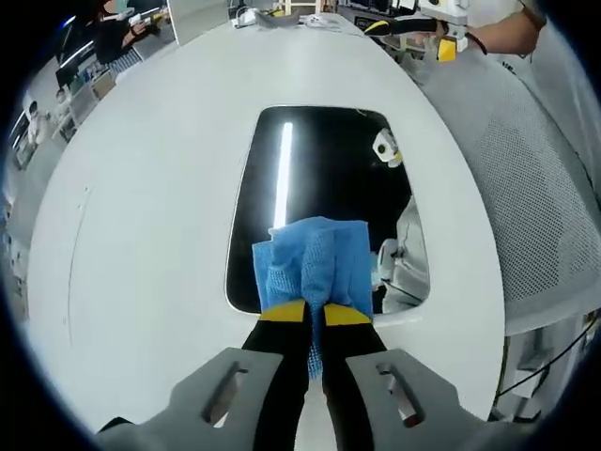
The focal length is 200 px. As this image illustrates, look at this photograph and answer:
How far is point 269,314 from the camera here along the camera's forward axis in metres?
0.097

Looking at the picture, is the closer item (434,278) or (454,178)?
(434,278)

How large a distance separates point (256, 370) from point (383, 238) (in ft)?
0.447

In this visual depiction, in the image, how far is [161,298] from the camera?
13.4 cm

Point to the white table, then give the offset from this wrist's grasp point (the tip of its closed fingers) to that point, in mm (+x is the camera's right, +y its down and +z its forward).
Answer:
[141,234], offset (-178, -36, 35)

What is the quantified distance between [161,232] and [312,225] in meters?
0.154

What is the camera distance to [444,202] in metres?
0.173

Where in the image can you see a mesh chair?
[553,216]

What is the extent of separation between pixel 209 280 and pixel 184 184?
0.110m

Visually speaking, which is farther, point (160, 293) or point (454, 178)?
point (454, 178)

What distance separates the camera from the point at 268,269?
0.126 meters

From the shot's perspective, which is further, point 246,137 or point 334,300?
point 246,137

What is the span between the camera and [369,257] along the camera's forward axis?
128 millimetres

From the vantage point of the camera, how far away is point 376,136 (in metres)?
0.205

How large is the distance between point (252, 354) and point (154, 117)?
0.399 m

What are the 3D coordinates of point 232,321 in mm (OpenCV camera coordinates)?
(-57, 75, 128)

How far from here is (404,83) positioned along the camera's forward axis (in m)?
0.287

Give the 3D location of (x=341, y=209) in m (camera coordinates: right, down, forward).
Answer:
(0.028, -0.010, 0.165)

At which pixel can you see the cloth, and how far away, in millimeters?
[314, 269], 117 millimeters

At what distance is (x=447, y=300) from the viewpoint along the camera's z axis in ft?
0.439
